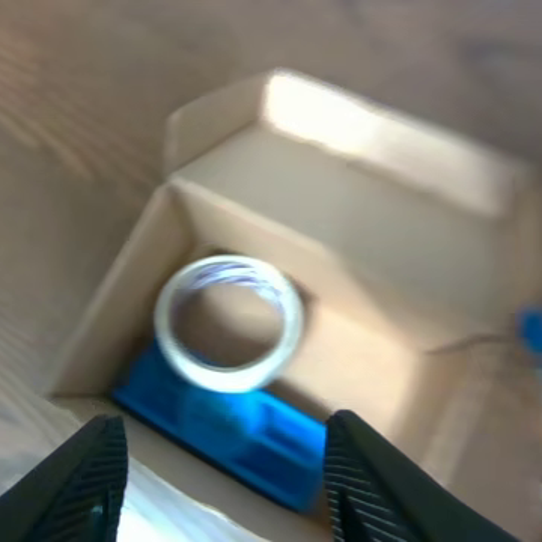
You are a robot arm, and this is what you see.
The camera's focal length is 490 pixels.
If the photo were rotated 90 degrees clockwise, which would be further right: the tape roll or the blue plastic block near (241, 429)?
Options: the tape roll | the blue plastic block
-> the tape roll
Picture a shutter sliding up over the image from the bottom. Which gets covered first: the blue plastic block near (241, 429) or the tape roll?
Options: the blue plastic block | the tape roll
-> the blue plastic block
